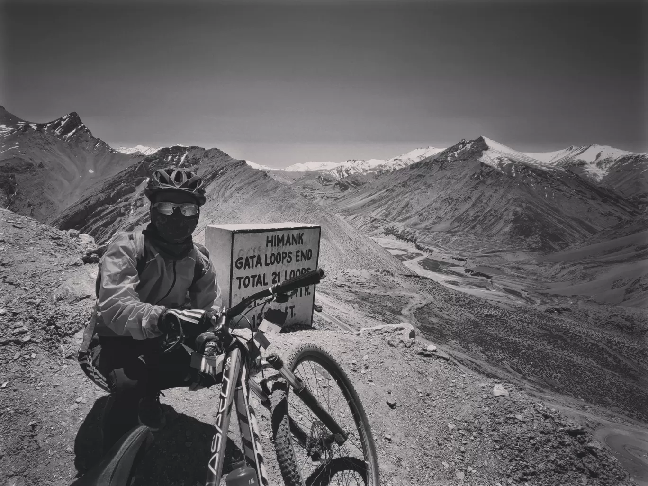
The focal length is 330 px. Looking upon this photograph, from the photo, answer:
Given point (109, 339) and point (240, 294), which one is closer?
point (109, 339)

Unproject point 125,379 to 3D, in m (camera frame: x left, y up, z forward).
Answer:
(1.22, -0.84, 2.02)

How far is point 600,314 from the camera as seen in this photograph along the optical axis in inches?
887

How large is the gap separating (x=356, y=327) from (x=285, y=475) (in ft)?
33.8

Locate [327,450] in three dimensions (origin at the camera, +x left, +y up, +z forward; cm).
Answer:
(-2, -162, 257)

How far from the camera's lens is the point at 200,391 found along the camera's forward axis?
344cm

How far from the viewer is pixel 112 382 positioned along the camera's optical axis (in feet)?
6.77

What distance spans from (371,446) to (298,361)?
104 cm

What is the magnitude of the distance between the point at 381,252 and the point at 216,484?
1087 inches

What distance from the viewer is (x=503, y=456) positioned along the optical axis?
12.3 ft

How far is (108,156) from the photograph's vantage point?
3722cm

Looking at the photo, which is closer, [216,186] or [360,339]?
[360,339]

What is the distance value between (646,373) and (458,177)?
66.2 meters

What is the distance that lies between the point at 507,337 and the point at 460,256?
3321cm

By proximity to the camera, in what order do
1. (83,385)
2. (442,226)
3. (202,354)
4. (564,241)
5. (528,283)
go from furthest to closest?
1. (442,226)
2. (564,241)
3. (528,283)
4. (83,385)
5. (202,354)

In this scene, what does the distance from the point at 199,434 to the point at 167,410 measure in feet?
1.23

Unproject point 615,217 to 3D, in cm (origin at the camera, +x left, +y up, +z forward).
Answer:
(-5284, 460, 5972)

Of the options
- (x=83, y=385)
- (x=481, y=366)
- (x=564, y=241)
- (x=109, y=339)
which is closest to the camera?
(x=109, y=339)

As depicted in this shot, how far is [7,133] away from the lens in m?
15.9

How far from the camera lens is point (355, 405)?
277cm

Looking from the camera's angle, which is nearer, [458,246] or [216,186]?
[216,186]

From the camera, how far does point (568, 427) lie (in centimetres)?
394

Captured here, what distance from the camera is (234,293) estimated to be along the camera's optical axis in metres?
7.13
